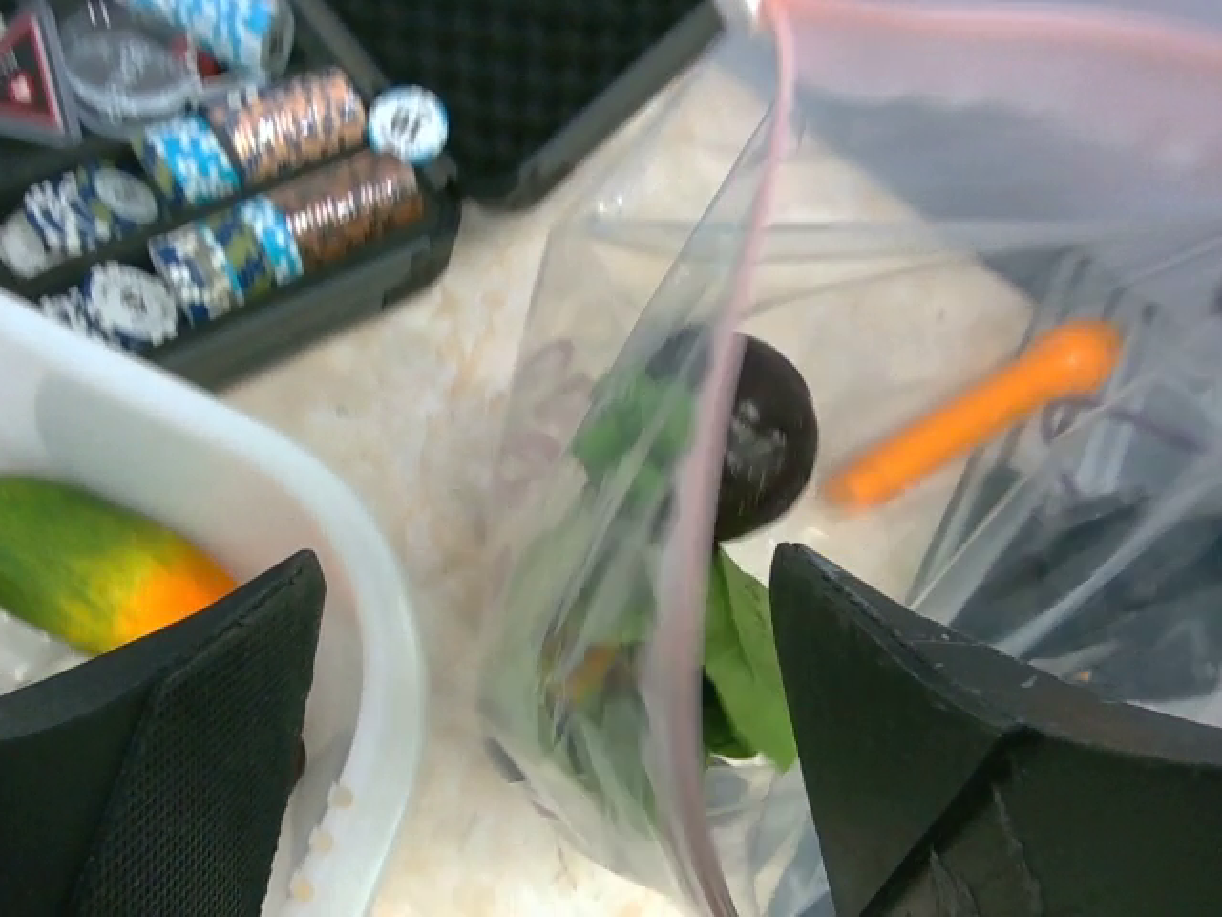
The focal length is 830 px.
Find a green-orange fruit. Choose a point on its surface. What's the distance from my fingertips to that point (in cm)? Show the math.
Where the fingertips would meet: pixel (552, 566), depth ~ 14.9 cm
Green-orange fruit: pixel (75, 566), depth ~ 29.5 cm
Ahead = object depth - fingertip depth = 29.5 - 14.9 = 14.6 cm
Right of the fingertips ~ -17.2 cm
Down from the fingertips ~ 2.0 cm
Straight-line distance = sqrt(ahead**2 + right**2 + down**2) = sqrt(14.6**2 + (-17.2)**2 + 2.0**2) = 22.6 cm
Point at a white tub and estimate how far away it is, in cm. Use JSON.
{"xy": [359, 572], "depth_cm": 23.9}
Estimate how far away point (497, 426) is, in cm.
43.2
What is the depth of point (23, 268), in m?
0.354
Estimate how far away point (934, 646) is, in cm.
9.7
